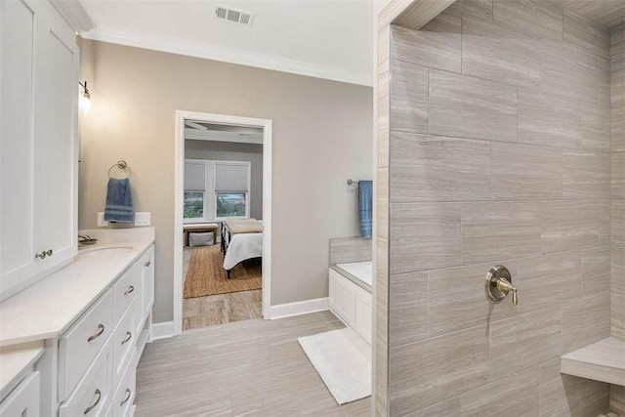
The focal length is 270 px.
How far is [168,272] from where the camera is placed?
2.59 metres

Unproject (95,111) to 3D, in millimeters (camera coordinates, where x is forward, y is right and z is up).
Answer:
(2342, -1879, 836)

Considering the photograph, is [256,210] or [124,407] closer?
[124,407]

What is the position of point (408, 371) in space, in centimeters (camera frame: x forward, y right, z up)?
(105, 37, -63)

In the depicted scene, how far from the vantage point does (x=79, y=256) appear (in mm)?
1776

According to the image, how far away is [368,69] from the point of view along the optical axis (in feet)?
10.1

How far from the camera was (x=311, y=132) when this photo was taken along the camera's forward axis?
3051 millimetres

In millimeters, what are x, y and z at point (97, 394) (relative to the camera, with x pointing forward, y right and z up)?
(1131, -899, -775)

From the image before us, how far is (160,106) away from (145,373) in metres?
2.24

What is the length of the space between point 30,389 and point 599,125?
104 inches

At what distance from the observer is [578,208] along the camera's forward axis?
55.9 inches

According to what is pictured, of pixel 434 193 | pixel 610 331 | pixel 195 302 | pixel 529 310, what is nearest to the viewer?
pixel 434 193

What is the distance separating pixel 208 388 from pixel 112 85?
8.54 feet

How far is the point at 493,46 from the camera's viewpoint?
3.95 ft

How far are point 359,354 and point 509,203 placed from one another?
5.54ft

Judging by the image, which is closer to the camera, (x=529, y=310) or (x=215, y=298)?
(x=529, y=310)

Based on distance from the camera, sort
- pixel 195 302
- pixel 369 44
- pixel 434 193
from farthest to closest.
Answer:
pixel 195 302, pixel 369 44, pixel 434 193

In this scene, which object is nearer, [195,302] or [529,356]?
[529,356]

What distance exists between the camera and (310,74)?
3.01m

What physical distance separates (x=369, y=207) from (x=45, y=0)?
2.91m

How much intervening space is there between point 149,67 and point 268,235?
1.93 metres

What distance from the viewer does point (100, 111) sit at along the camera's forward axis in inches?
92.7

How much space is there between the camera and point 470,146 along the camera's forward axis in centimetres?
115
